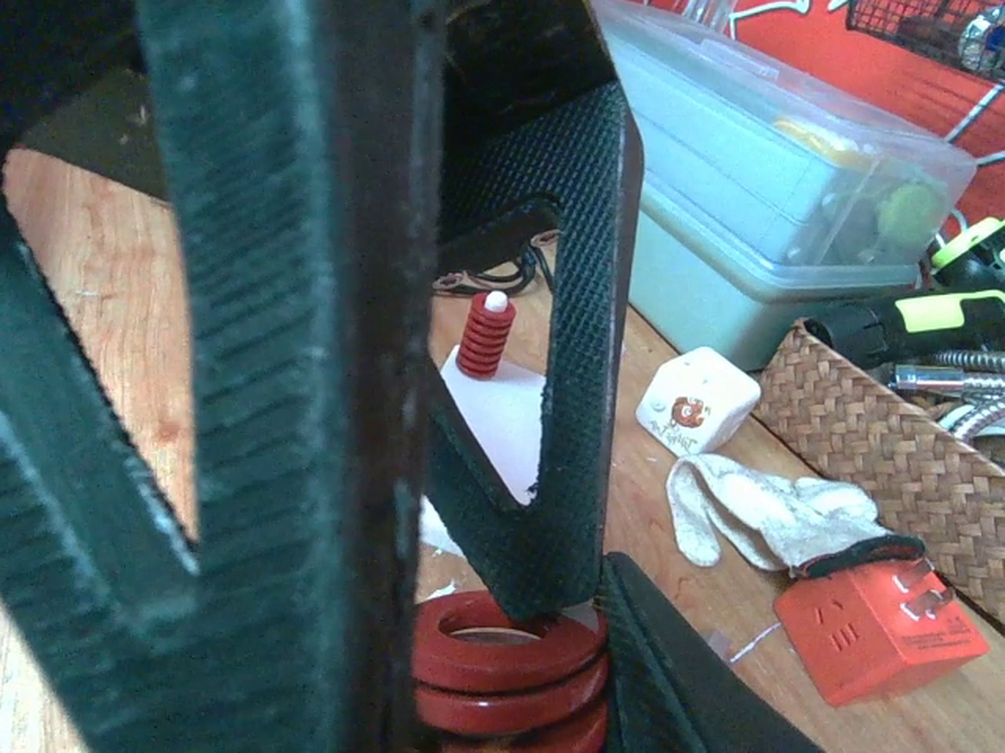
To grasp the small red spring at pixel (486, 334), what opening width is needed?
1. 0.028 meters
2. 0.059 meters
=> 1
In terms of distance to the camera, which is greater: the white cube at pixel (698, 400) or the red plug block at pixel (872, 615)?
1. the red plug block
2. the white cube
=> 2
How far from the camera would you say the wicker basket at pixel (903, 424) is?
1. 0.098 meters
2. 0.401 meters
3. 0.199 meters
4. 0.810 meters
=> 2
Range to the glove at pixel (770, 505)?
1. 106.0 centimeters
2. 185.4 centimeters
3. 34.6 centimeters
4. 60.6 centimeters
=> 3
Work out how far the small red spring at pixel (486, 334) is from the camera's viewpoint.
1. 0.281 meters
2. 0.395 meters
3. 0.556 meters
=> 2
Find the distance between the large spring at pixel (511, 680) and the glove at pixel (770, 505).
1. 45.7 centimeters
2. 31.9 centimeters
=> 2
